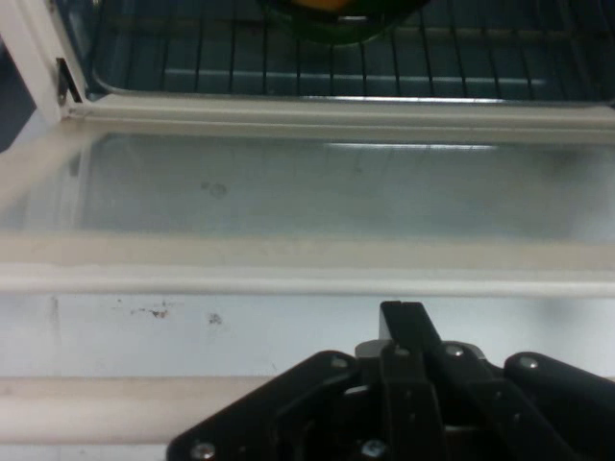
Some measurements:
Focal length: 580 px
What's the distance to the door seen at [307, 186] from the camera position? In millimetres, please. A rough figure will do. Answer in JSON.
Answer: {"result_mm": 397}
